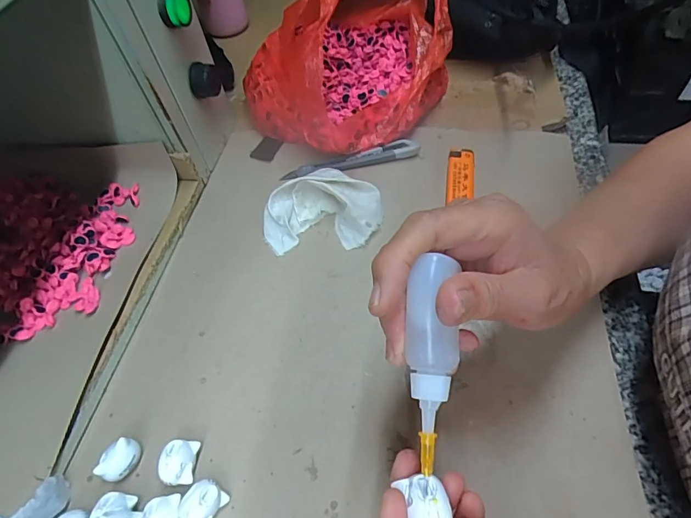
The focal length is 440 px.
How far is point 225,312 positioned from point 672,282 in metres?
0.301

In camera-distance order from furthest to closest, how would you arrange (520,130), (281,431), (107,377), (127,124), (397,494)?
(520,130), (127,124), (107,377), (281,431), (397,494)

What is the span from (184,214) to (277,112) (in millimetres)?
138

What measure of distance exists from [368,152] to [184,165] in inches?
6.88

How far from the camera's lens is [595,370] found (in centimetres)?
29.7

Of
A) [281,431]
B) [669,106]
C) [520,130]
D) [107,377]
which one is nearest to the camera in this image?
[281,431]

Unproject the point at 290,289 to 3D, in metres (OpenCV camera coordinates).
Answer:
(-0.045, 0.025, 0.356)

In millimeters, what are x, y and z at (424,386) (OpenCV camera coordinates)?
(34, 54, 185)

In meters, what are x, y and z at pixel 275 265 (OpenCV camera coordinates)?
(-0.060, 0.006, 0.371)

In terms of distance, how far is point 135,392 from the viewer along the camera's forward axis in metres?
0.324

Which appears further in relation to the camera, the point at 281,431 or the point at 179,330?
the point at 179,330

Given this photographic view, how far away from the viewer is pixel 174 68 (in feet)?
1.255

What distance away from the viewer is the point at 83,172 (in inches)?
17.15

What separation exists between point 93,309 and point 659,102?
5.399 ft

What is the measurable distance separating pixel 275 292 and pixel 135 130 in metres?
0.197

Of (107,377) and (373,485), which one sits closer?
(373,485)

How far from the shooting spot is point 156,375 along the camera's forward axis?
331 millimetres

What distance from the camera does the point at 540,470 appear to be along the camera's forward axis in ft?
0.827

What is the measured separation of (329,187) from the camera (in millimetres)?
376

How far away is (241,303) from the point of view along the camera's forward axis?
0.354 m

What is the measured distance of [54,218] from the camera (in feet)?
1.308

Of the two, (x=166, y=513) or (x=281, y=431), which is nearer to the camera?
(x=166, y=513)

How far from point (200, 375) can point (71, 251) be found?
163 millimetres
